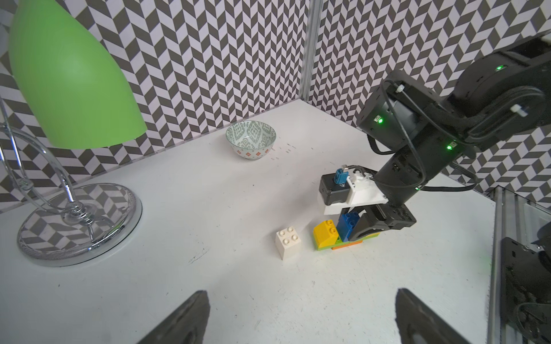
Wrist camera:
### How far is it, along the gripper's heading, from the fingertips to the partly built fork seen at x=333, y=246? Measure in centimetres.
19.2 cm

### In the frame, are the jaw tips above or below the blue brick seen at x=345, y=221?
below

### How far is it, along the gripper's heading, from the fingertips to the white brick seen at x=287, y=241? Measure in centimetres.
17.1 cm

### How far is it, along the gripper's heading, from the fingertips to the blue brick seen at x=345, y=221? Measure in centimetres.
19.3 cm

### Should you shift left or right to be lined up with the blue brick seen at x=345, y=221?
right

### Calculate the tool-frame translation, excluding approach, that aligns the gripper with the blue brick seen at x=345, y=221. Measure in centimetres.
9.1 cm right, 10.8 cm down

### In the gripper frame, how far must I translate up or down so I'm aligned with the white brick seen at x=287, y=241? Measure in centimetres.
12.7 cm down

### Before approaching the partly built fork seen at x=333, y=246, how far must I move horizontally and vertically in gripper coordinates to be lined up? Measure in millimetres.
77 mm right, 157 mm down

